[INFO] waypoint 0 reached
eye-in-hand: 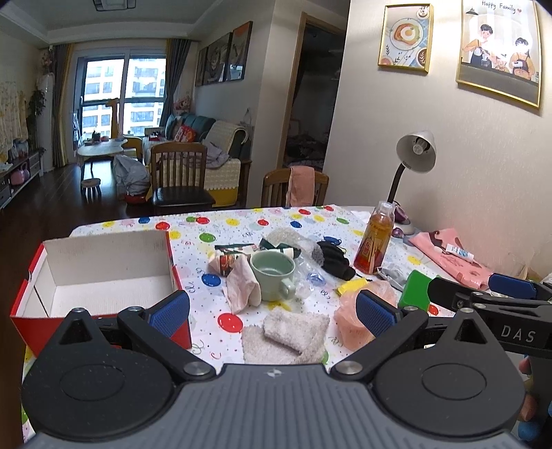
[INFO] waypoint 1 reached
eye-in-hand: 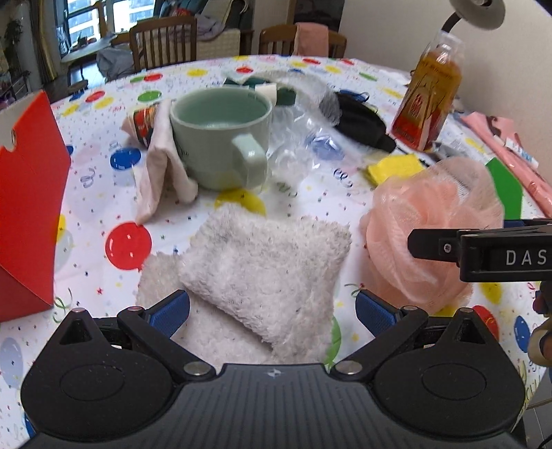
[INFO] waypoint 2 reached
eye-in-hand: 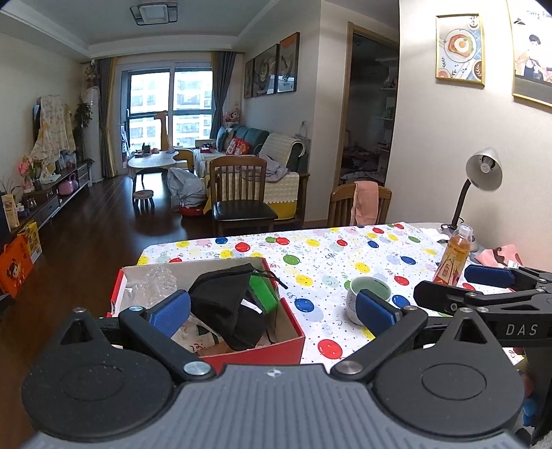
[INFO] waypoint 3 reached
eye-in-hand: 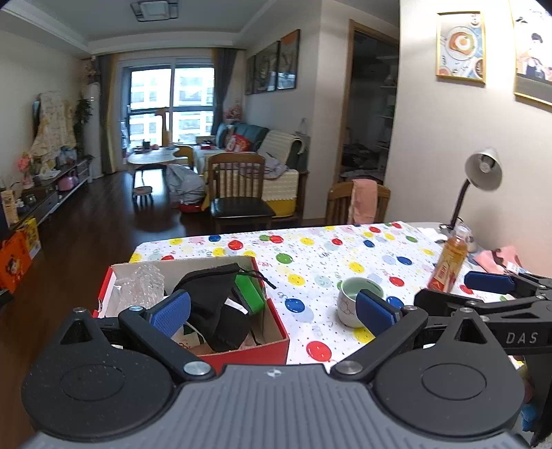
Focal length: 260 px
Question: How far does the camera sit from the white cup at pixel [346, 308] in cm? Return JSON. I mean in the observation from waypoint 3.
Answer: {"value_cm": 44.0}

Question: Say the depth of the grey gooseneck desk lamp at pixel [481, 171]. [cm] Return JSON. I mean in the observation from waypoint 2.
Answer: {"value_cm": 62.4}

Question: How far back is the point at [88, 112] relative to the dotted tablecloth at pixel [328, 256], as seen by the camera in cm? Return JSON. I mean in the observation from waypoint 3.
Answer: {"value_cm": 240.3}

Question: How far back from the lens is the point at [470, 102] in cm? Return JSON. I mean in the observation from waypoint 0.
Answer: {"value_cm": 69.1}

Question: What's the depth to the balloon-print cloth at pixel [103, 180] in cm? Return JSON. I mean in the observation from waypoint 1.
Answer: {"value_cm": 22.9}

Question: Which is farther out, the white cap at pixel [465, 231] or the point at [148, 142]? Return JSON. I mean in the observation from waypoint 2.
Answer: {"value": "point at [148, 142]"}

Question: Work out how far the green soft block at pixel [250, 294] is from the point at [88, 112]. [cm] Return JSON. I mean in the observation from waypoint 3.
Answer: {"value_cm": 451.2}

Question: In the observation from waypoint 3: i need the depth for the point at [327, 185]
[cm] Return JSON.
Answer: {"value_cm": 246.7}

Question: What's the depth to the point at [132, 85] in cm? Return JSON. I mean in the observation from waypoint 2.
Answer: {"value_cm": 376.4}

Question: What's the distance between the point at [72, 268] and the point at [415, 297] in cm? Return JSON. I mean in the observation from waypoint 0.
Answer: {"value_cm": 71.7}

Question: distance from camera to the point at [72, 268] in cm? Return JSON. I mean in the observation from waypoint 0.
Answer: {"value_cm": 39.7}

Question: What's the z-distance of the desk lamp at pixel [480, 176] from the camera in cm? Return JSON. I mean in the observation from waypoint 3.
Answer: {"value_cm": 61.8}

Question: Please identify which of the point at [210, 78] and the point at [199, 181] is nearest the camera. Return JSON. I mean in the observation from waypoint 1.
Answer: {"value": "point at [199, 181]"}

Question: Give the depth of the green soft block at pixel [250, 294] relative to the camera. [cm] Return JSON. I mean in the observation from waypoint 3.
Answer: {"value_cm": 38.8}

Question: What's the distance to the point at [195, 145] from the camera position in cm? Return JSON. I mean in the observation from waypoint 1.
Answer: {"value_cm": 18.0}

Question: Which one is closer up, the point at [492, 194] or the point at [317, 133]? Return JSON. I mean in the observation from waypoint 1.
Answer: {"value": "point at [492, 194]"}

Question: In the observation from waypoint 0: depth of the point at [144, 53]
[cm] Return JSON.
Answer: {"value_cm": 344.2}

